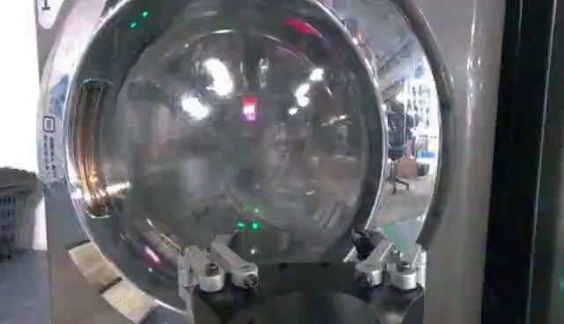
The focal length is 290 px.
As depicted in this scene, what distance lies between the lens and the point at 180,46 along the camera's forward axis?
35.7 cm

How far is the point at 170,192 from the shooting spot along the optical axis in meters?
0.398

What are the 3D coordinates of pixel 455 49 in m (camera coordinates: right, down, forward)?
(0.220, -0.153, 0.375)

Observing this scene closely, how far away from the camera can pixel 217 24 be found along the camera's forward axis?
1.119ft

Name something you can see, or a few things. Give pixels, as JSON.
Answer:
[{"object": "glass", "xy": [239, 141]}]

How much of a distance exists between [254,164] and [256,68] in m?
0.122

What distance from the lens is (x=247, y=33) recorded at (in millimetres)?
344

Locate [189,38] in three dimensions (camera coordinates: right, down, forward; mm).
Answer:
(-117, -156, 351)

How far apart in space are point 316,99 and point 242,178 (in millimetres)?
149

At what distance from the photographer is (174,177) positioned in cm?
40.1

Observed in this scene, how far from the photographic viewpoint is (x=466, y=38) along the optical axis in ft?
1.219

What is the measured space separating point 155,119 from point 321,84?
0.246 metres

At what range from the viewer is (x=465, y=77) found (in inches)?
14.84

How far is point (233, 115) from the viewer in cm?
38.3
